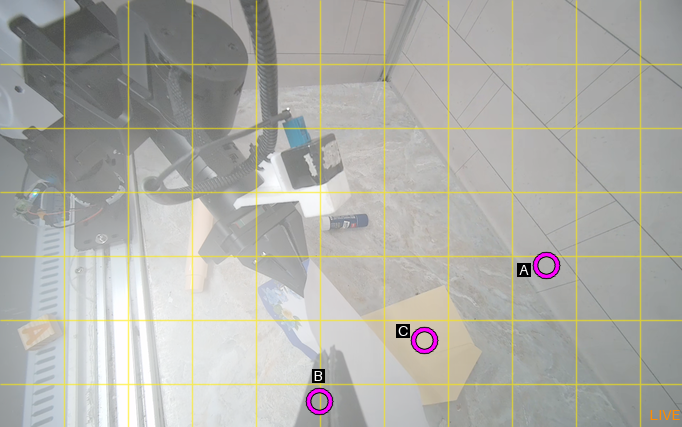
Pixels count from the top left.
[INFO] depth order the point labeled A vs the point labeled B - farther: The point labeled A
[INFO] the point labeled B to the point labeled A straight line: 0.672 m
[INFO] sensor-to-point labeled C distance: 0.430 m
